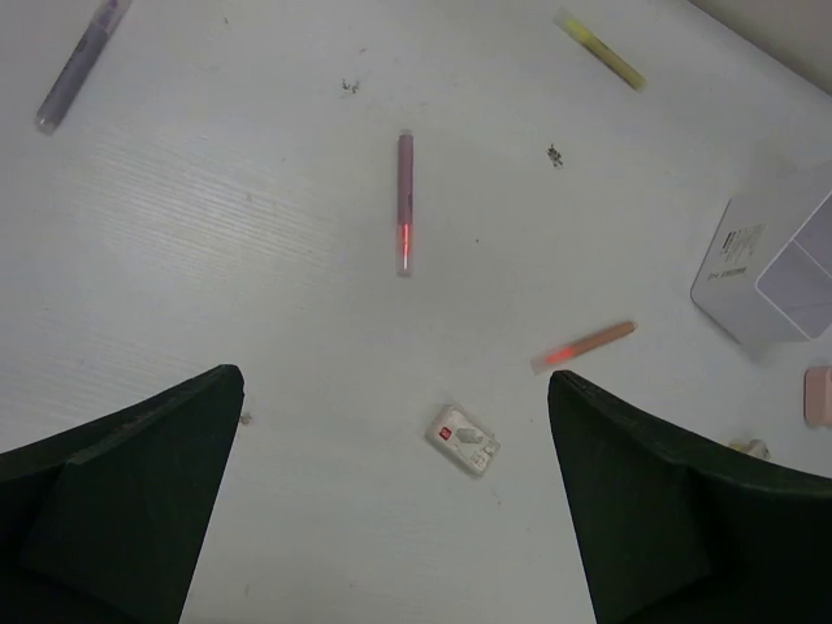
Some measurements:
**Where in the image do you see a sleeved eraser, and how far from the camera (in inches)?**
(463,440), 15 inches

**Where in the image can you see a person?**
I'd need a view that shows the person, and this one doesn't.

